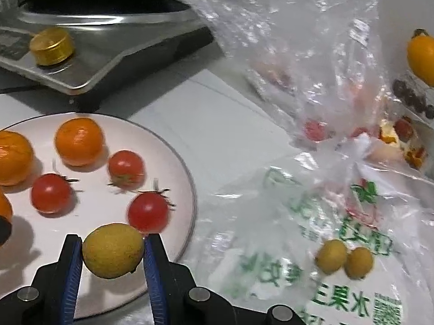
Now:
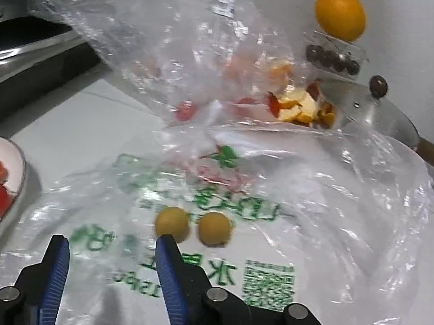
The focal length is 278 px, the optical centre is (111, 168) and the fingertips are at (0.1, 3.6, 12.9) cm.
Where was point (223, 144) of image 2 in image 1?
[368, 180]
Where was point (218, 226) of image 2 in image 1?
[368, 262]
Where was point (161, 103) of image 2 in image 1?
[286, 114]
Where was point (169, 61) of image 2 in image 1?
[308, 75]
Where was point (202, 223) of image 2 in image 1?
[352, 257]
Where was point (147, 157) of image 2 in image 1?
[297, 179]
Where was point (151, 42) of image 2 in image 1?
[285, 47]
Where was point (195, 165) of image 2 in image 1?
[341, 195]
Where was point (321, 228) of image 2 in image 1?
[422, 268]
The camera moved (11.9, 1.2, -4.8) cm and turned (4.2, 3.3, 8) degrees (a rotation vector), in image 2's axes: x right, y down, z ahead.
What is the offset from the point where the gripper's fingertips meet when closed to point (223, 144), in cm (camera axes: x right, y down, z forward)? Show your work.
Same point in image 1: (368, 180)
Lens distortion: too large to triangulate
Depth ≈ 22.7 cm
Right of the camera ≈ 9.7 cm
Down from the camera ≈ -2.1 cm
Offset = (right, down, depth) - fingertips = (9.7, -2.1, 22.7) - (0.1, 3.6, 12.9) = (9.6, -5.7, 9.8) cm
Would closing now pinch that exact spot? no
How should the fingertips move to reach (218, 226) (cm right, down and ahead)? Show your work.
Same point in image 1: (368, 262)
Lens distortion: too large to triangulate
Depth ≈ 18.7 cm
Right of the camera ≈ 7.7 cm
Down from the camera ≈ 4.2 cm
Offset = (right, down, depth) - fingertips = (7.7, 4.2, 18.7) - (0.1, 3.6, 12.9) = (7.6, 0.6, 5.8) cm
Would closing now pinch that exact spot? no
